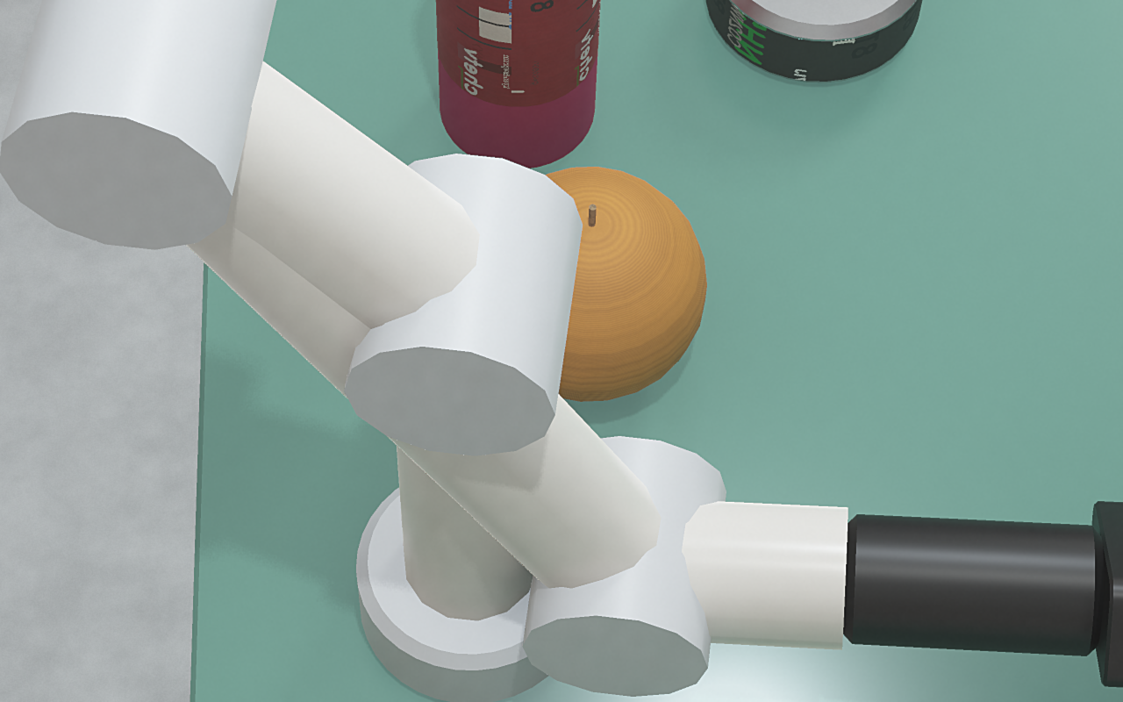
What's the distance to the point at [540, 238] from the camera position?
approximately 73.6 cm

how far is the point at [540, 238] from the point at [982, 602] in real life
approximately 19.4 cm

Give me the range from the camera to the point at [587, 234].
approximately 90.3 cm

